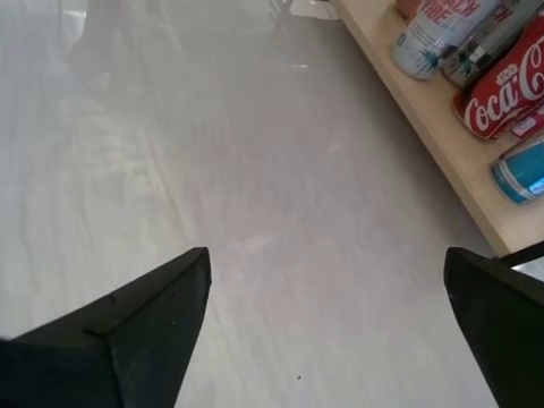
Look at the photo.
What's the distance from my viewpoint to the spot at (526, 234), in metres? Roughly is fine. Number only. 0.31
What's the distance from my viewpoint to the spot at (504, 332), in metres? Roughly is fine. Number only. 0.08
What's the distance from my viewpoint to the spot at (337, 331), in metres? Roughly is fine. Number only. 0.25
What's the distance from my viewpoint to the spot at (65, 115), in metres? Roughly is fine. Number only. 0.27
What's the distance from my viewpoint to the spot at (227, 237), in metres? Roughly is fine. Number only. 0.26
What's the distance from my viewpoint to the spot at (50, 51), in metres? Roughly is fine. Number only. 0.29
